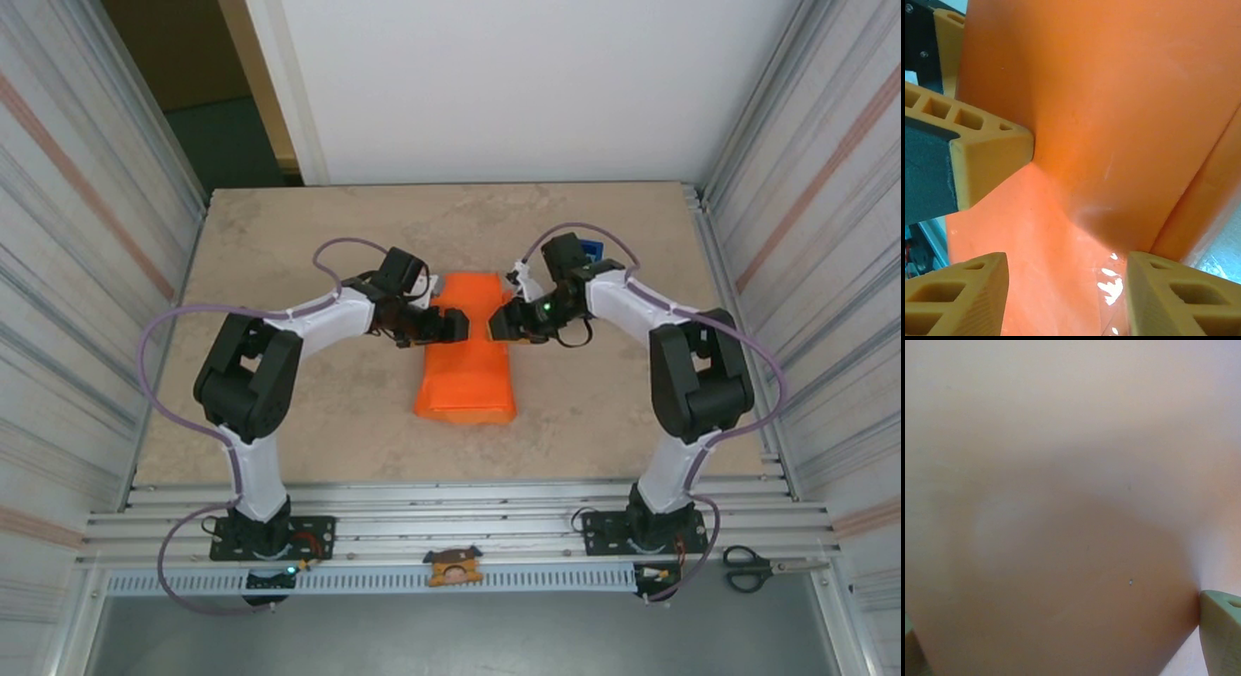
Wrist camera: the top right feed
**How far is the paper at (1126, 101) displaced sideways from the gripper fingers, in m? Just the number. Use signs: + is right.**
+0.017

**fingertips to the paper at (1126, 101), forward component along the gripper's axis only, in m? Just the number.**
0.016

